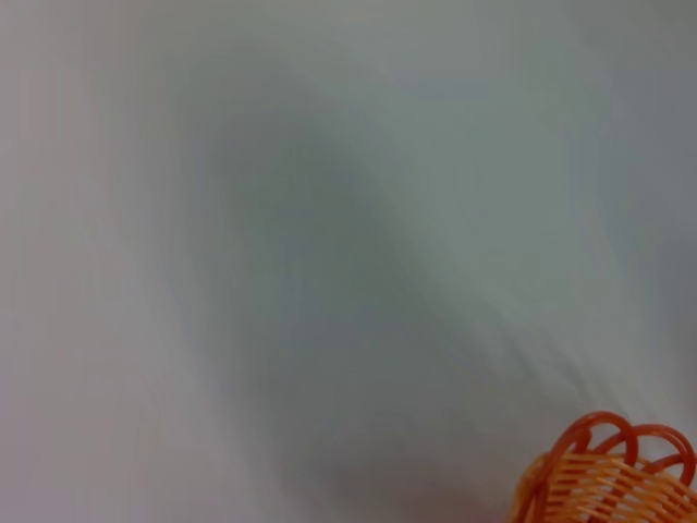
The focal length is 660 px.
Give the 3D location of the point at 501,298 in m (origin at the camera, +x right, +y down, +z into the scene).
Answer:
(0.079, 0.017, 0.328)

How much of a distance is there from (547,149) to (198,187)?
20.5 centimetres

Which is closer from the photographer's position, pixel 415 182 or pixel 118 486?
pixel 118 486

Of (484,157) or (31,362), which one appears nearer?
(31,362)

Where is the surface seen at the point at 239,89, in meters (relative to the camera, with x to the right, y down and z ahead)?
(-0.050, -0.086, 0.327)

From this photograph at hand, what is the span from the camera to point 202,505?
0.26 metres

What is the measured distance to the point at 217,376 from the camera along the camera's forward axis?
27.3cm

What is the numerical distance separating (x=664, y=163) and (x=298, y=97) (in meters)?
0.24

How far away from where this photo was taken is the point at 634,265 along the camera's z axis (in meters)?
0.37

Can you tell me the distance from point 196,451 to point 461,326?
0.13 m

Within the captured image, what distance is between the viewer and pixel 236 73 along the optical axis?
33.0 cm

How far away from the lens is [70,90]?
296 mm

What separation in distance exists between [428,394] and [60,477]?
0.15 meters

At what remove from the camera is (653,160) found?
0.42 meters

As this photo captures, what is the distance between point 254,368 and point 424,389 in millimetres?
75

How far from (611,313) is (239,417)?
0.20 m

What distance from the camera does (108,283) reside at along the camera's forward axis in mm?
271

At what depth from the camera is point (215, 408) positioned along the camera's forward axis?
0.27 m

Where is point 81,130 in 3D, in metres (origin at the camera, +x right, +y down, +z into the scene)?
(-0.113, -0.058, 0.291)

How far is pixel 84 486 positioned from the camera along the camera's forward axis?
24.5 centimetres

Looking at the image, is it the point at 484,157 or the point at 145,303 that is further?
the point at 484,157
